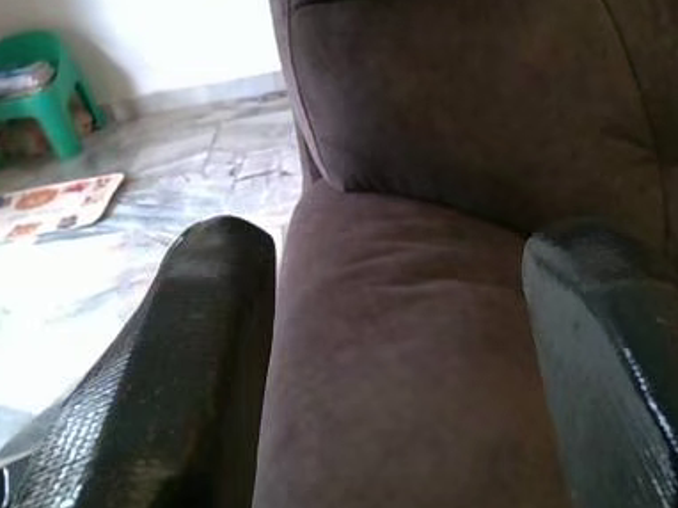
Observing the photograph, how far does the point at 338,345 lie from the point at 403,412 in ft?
0.30

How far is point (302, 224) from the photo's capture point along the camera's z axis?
2.248 feet

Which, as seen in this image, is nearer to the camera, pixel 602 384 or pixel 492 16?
pixel 602 384

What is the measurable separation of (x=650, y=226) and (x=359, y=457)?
402mm

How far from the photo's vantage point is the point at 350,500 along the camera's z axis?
14.34 inches

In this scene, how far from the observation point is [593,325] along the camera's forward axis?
74 millimetres

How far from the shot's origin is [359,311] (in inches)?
20.44

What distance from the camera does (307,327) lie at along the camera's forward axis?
1.721 ft

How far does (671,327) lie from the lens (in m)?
0.07

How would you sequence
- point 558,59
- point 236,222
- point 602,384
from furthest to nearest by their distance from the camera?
point 558,59 > point 236,222 > point 602,384

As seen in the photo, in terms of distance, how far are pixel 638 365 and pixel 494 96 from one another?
0.58 meters

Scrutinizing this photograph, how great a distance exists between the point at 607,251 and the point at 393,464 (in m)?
0.31

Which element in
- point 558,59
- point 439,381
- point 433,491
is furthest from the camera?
point 558,59

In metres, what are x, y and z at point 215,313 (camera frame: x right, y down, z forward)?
(-0.012, 0.006, 0.073)

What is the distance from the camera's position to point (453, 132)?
24.69 inches

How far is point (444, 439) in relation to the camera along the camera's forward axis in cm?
38.8

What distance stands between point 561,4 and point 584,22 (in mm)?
26

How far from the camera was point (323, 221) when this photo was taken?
66.3 cm

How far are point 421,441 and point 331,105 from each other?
364 mm

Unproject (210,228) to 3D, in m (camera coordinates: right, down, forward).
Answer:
(-0.017, -0.004, 0.096)

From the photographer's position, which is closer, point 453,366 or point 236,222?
point 236,222

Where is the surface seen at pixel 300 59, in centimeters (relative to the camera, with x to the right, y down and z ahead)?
(-3.6, -18.8, 67.1)

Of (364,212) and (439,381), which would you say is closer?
(439,381)
